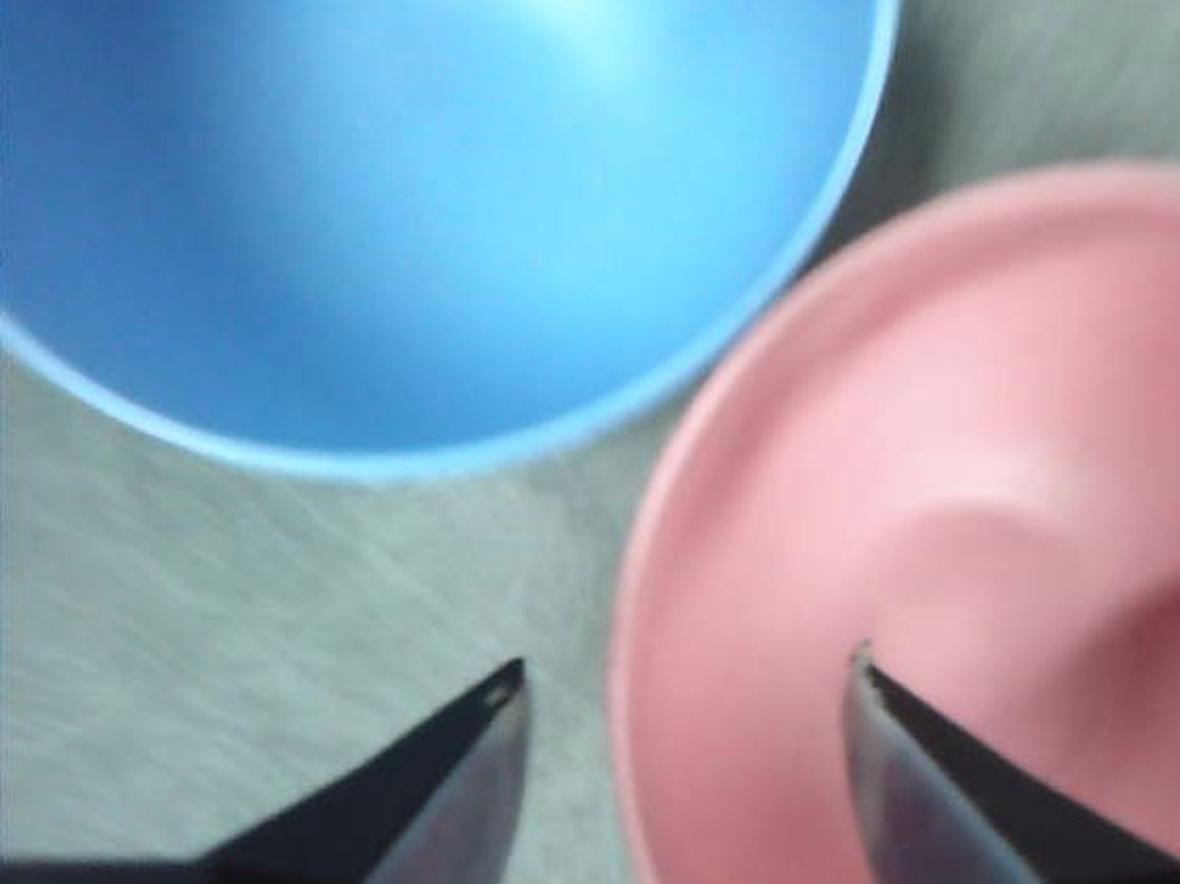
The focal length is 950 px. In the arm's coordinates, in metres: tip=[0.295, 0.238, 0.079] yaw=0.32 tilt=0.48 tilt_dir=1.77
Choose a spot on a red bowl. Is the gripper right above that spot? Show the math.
Red bowl: at (1033, 568)
Where the gripper would land: (683, 675)
Error right in the image ≈ 0.073 m
Error up in the image ≈ 0.019 m
Image right, in the arm's axes = (cos(yaw), sin(yaw)) = (cos(0.32), sin(0.32)) = (0.949, 0.315)
Image up, in the arm's axes = (-sin(yaw), cos(yaw)) = (-0.315, 0.949)
Move = error right × image right + error up × image up = 0.073 × (0.949, 0.315) + 0.019 × (-0.315, 0.949) = (0.063, 0.041) m
Target = tip + move = (0.295, 0.238) + (0.063, 0.041) = (0.358, 0.279) m
Length of the move = √(0.063² + 0.041²) = 0.075 m
Lined up (within 0.02 m)? 0.075 ≥ 0.02, so no
